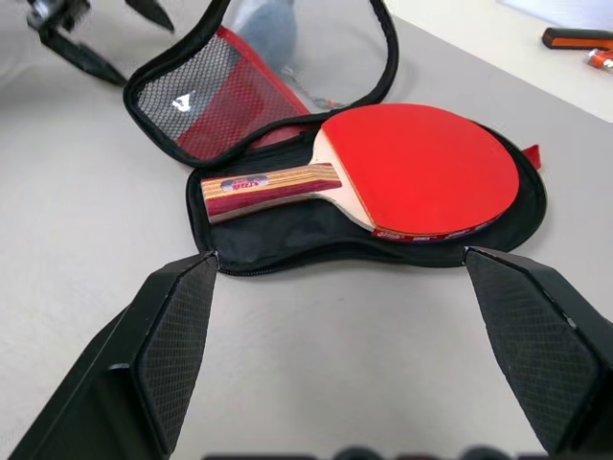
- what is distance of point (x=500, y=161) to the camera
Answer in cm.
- Around 27.3 centimeters.
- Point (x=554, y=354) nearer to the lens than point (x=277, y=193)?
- yes
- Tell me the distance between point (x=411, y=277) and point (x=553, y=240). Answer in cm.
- They're about 10.7 centimeters apart.
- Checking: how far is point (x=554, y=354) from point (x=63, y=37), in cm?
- It's about 39.5 centimeters.
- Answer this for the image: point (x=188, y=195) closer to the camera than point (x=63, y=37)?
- yes
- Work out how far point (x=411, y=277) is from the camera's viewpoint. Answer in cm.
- Somewhere near 22.1 centimeters.
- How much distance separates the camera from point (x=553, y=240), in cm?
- The depth is 24.7 centimeters.
